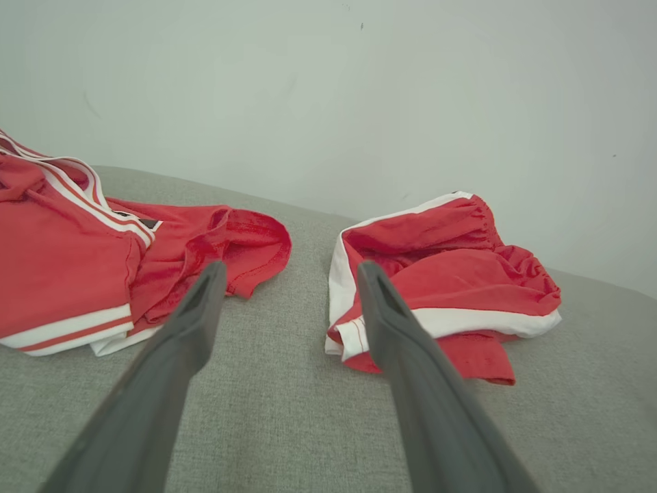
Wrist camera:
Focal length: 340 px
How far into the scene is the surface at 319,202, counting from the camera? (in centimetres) Approximately 62.8 centimetres.
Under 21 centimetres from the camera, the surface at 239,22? nope
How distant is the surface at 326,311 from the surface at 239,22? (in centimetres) My estimate is 44.2 centimetres.
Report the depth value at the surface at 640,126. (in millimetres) Somewhere near 653 millimetres.
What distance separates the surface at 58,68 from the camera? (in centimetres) It's 44.2 centimetres away.
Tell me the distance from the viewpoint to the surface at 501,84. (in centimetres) 57.2 centimetres.
